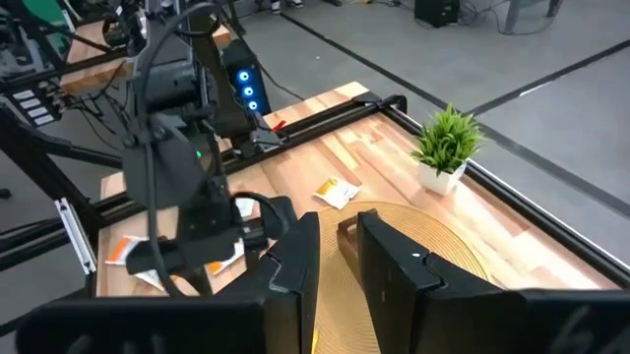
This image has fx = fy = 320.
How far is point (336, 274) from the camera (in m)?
0.53
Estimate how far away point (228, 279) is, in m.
0.55
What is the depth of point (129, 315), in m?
0.04
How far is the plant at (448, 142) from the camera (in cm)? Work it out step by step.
Actual span ≈ 11.0 cm
Opposite edges: (430, 166), (469, 115)
Span in the image = √((469 - 430)² + (166 - 115)²) = 64 px
Depth = focal length · actual span / span in the image = 320 · 11.0 / 64 = 55.0 cm
